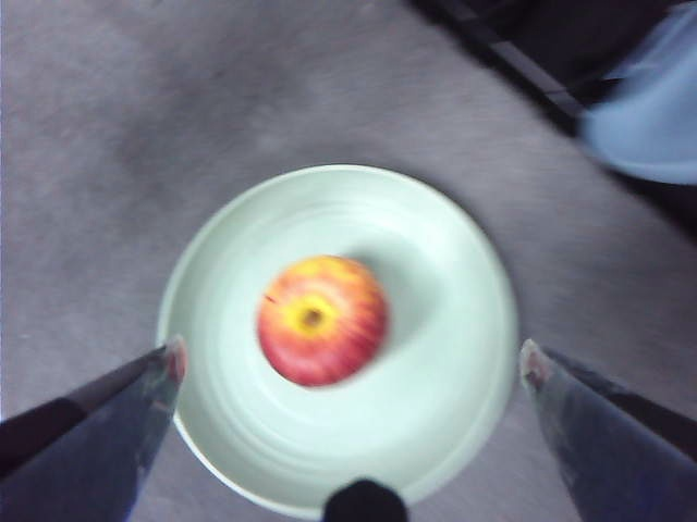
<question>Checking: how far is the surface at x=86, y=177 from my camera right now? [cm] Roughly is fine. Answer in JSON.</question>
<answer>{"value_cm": 32}</answer>
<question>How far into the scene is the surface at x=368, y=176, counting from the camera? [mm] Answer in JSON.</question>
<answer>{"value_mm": 288}</answer>
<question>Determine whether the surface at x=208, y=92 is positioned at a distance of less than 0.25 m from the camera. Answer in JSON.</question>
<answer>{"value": false}</answer>
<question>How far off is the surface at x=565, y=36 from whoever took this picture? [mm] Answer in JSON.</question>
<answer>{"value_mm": 306}</answer>
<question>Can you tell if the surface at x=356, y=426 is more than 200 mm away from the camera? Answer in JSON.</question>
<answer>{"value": true}</answer>
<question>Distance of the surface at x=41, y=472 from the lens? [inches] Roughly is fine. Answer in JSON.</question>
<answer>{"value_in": 3}</answer>
